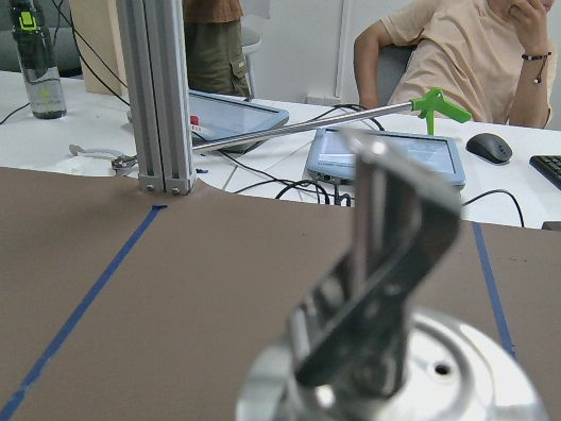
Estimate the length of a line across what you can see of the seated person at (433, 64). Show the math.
Physical size ≈ 62.0 cm
Edges: (354, 64), (555, 64)
Apparent size = 555 - 354 = 201 px
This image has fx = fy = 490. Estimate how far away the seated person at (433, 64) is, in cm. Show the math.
Distance from the camera = focal length × physical size / apparent size = 490 × 62.0 / 201 = 151.1 cm
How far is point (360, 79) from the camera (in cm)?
166.4
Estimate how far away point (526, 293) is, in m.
0.526
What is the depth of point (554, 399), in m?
0.413
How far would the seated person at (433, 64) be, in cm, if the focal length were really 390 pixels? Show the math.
Distance from the camera = focal length × physical size / apparent size = 390 × 62.0 / 201 = 120.3 cm
